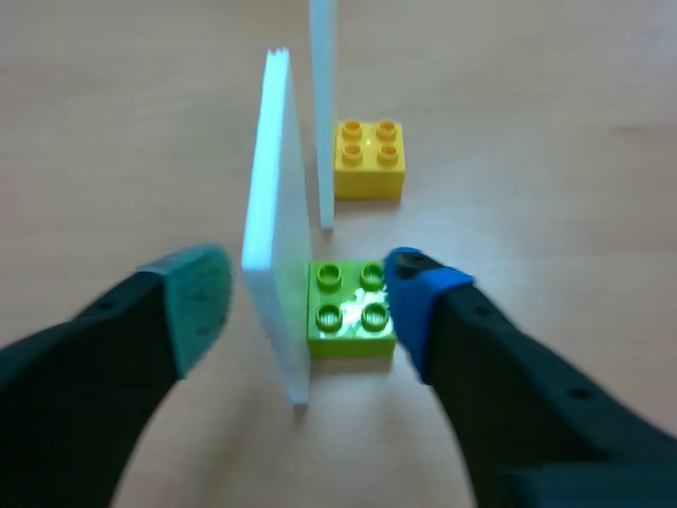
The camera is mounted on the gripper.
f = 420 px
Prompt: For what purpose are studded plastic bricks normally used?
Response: They are normally joined together to build toy structures and models.

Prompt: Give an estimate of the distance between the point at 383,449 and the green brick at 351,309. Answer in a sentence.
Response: A string stretched from the point at 383,449 to the green brick at 351,309 would measure 51 mm.

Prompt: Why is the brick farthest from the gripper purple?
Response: It is yellow, not purple.

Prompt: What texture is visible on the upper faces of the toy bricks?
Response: The upper faces of the bricks bear raised round studs.

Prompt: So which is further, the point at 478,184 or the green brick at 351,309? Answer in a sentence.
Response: Between the point at 478,184 and the green brick at 351,309, the one lying at greater depth is the point at 478,184.

